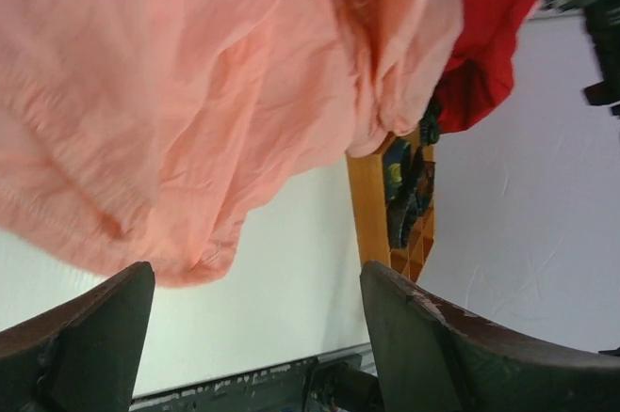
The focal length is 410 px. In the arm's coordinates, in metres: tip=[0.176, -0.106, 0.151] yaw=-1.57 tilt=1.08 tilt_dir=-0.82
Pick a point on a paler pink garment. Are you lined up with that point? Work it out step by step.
Paler pink garment: pixel (112, 113)
Where the gripper would land, going straight down: (58, 216)
Error right in the image: about 0.023 m
Error up in the image: about 0.057 m
Image right, in the arm's axes = (cos(yaw), sin(yaw)) = (cos(-1.57), sin(-1.57)) = (0.001, -1.000)
Image up, in the arm's axes = (-sin(yaw), cos(yaw)) = (1.000, 0.001)
Move = error right * image right + error up * image up = 0.023 * (0.001, -1.000) + 0.057 * (1.000, 0.001) = (0.057, -0.023) m
Target = tip + move = (0.176, -0.106) + (0.057, -0.023) = (0.233, -0.129) m
Distance to move = sqrt(0.057^2 + (-0.023)^2) = 0.061 m
Lined up (within 0.02 m)? 0.061 >= 0.02, so no
